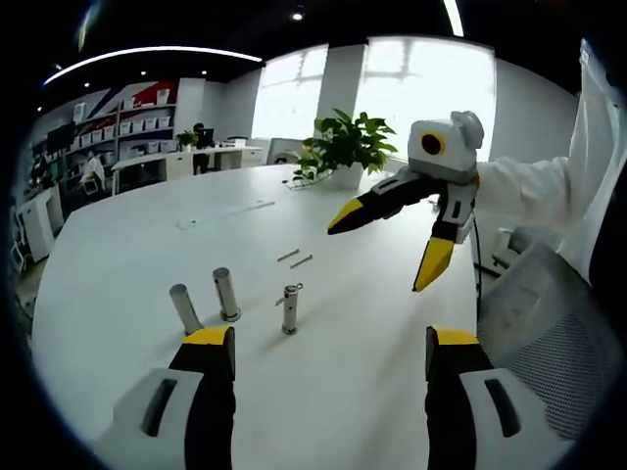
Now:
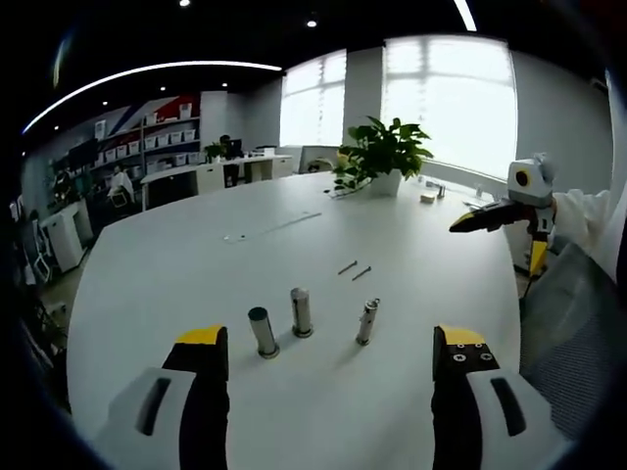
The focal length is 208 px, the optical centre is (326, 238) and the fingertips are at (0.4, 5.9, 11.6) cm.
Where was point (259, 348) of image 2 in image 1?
[185, 328]
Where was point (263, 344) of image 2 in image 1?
[187, 324]
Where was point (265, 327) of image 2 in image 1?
[186, 305]
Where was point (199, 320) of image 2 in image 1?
[149, 303]
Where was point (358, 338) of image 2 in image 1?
[283, 326]
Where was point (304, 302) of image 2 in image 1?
[226, 282]
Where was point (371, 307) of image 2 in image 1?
[291, 292]
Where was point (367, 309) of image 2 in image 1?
[286, 294]
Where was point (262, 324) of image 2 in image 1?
[184, 302]
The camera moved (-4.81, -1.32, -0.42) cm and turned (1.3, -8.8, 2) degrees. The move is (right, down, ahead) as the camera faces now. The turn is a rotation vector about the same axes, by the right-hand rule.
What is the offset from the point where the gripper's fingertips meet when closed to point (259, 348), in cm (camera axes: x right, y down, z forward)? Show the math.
Same point in image 1: (185, 328)
Lens distortion: too large to triangulate
Depth by eye ~ 19.8 cm
Right of the camera ~ -7.5 cm
Down from the camera ~ 12.1 cm
Offset = (right, down, depth) - fingertips = (-7.5, 12.1, 19.8) - (0.4, 5.9, 11.6) = (-7.9, 6.2, 8.2) cm
Would closing now pinch that exact spot? no
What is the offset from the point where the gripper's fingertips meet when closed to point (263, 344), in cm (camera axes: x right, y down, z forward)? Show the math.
Same point in image 1: (187, 324)
Lens distortion: too large to triangulate
Depth by eye ~ 19.0 cm
Right of the camera ~ -6.7 cm
Down from the camera ~ 11.0 cm
Offset = (right, down, depth) - fingertips = (-6.7, 11.0, 19.0) - (0.4, 5.9, 11.6) = (-7.1, 5.1, 7.4) cm
Would closing now pinch that exact spot? no
